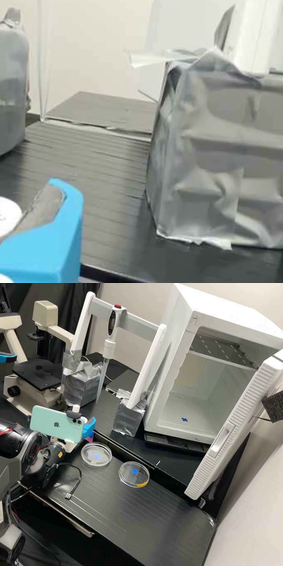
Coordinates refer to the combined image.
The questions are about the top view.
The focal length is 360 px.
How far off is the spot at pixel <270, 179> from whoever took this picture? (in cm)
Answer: 24.0
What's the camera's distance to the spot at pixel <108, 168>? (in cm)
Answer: 35.2
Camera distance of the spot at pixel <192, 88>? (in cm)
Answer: 21.8
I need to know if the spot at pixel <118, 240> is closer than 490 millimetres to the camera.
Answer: Yep.
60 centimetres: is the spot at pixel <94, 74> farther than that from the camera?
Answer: Yep.
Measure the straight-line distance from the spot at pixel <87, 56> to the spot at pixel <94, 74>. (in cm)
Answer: 5.9
